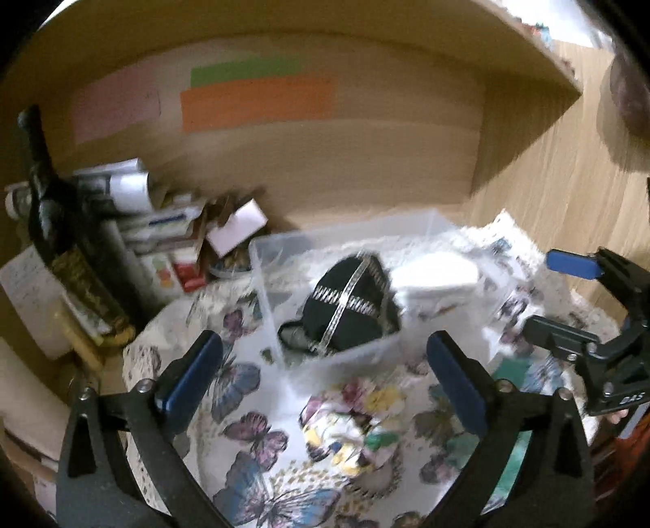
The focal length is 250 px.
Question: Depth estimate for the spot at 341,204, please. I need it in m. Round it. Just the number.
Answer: 0.40

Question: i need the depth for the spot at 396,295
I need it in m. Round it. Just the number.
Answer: 0.25

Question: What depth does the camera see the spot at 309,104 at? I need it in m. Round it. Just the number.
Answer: 0.29

